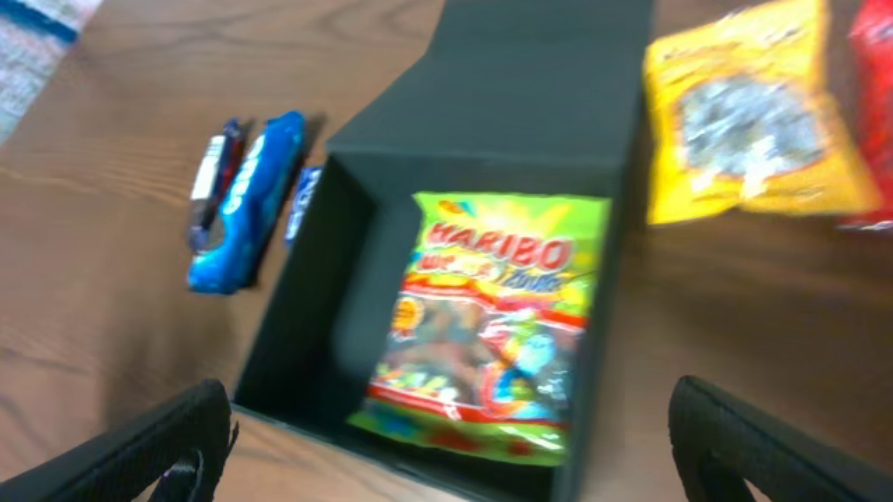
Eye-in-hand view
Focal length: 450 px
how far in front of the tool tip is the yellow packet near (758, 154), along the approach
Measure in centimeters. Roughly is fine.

~20 centimeters.

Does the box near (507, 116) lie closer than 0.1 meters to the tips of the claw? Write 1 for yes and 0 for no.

0

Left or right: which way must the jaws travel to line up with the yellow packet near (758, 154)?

Right.

